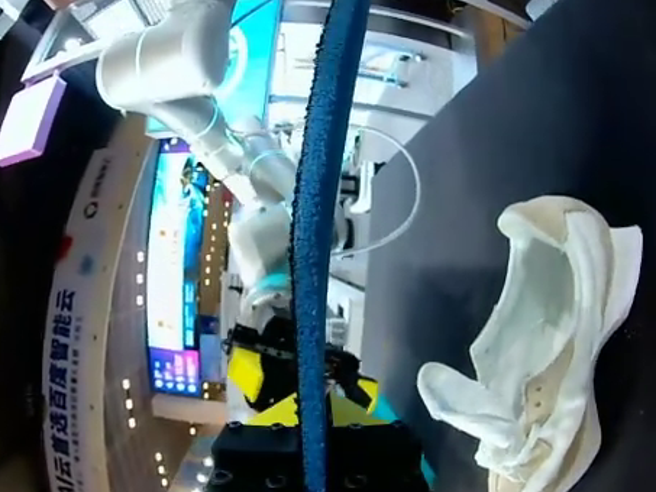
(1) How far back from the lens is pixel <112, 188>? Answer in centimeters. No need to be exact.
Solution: The depth is 491 centimeters.
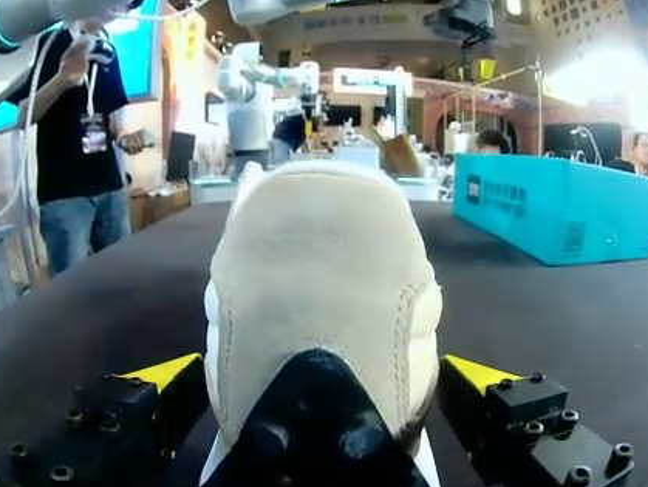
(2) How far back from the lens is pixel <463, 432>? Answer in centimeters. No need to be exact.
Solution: The depth is 8 centimeters.
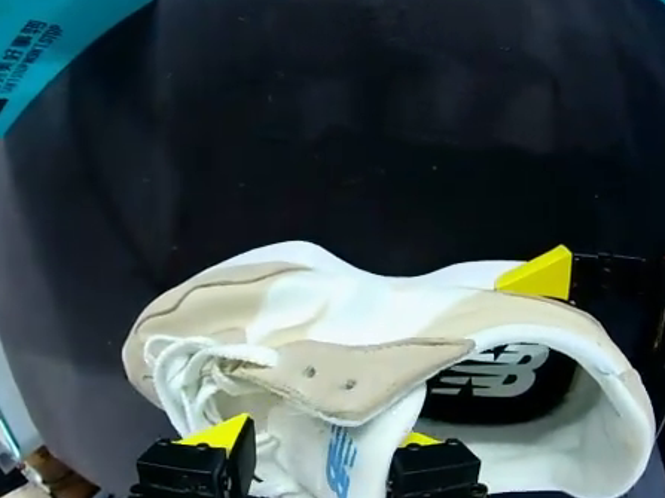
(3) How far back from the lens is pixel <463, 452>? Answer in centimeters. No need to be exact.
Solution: The depth is 7 centimeters.
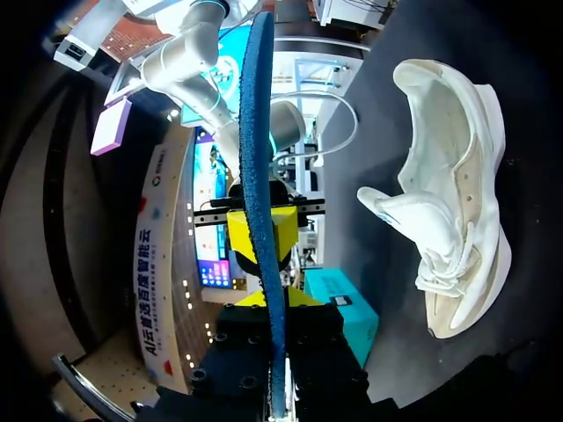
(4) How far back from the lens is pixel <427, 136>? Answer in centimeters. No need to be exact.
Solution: The depth is 13 centimeters.
